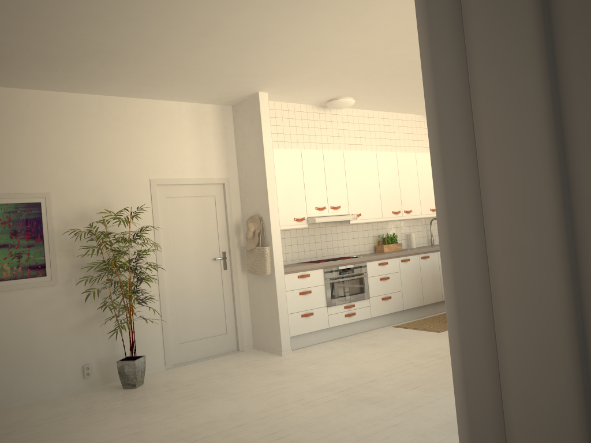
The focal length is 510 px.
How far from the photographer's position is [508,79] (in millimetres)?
484

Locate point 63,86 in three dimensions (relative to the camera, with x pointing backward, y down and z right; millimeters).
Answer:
(-4849, -1247, -2201)

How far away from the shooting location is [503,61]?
49cm

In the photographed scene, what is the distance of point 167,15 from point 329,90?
8.62ft

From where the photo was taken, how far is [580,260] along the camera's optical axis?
0.43m

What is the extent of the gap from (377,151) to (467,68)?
6.57 m

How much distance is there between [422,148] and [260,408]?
4.95 meters

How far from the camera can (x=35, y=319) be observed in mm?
4725

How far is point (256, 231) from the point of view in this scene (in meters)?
5.69

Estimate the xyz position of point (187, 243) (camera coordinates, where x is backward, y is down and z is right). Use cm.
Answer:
(-569, 29, -120)

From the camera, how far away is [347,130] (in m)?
6.75

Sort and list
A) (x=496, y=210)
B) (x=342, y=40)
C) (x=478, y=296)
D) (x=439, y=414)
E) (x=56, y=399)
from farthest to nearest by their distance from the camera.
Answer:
(x=56, y=399) > (x=342, y=40) > (x=439, y=414) > (x=478, y=296) > (x=496, y=210)

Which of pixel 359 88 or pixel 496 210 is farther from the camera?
pixel 359 88

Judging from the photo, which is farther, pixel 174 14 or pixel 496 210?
pixel 174 14

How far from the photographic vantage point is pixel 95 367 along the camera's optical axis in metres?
5.00

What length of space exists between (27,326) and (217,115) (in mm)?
2988

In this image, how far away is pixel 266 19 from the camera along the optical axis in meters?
3.78

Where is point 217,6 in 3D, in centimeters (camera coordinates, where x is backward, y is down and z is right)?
(-349, -144, -53)

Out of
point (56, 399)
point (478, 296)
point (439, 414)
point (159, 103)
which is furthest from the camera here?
point (159, 103)

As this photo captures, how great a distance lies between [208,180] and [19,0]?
2934mm

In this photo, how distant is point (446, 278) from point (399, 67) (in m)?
4.96

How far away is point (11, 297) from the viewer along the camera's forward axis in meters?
4.63

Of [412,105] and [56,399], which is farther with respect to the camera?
[412,105]
